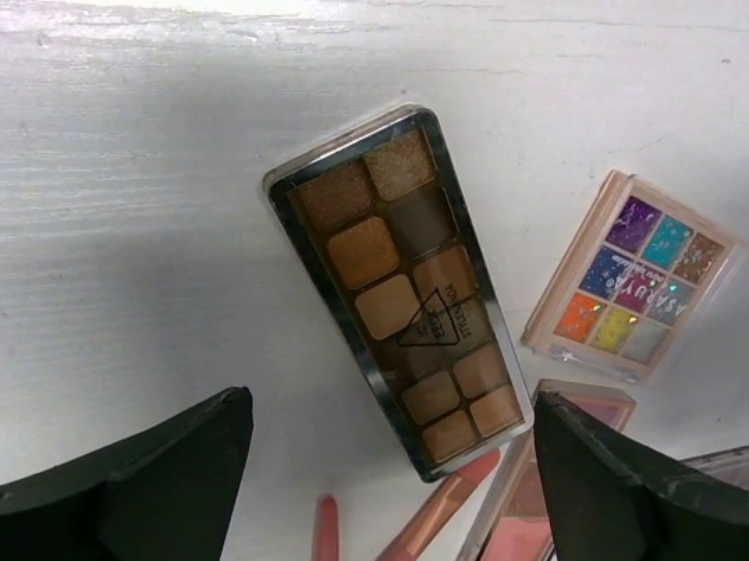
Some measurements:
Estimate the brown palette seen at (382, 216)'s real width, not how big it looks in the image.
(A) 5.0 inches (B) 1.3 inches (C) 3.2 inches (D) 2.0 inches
D
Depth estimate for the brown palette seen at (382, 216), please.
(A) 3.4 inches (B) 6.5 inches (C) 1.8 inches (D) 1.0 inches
B
